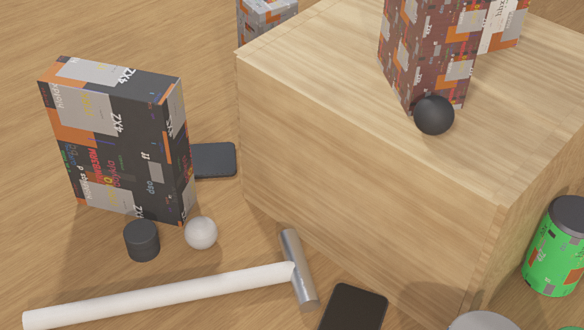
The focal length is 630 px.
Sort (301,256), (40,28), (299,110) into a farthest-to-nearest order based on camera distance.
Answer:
(40,28)
(301,256)
(299,110)

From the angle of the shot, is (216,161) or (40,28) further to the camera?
(40,28)

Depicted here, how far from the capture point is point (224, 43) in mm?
1151

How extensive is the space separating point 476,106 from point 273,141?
0.240 metres

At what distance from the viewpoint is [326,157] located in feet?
2.285

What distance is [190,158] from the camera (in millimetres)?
817

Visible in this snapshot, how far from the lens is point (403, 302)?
74.4 cm

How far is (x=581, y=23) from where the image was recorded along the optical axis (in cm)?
121.8

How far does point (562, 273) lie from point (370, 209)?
0.247 metres

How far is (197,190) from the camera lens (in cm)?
89.0

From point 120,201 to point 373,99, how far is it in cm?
37.9

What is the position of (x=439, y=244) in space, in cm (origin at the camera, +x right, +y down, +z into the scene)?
(15.1, 8.1, 64.1)

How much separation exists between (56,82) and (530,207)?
1.766 ft

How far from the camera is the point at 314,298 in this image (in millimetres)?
736

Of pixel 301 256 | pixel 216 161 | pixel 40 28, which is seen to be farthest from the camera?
pixel 40 28

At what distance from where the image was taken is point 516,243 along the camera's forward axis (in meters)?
0.698

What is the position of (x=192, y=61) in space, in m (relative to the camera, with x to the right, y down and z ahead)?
(-0.176, -0.183, 1.110)

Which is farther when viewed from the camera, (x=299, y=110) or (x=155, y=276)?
(x=155, y=276)

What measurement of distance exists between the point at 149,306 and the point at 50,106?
264 millimetres

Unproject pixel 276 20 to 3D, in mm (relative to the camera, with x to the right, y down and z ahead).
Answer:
(-21, -200, 868)

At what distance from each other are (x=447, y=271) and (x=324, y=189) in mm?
168

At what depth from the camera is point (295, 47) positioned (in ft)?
2.387
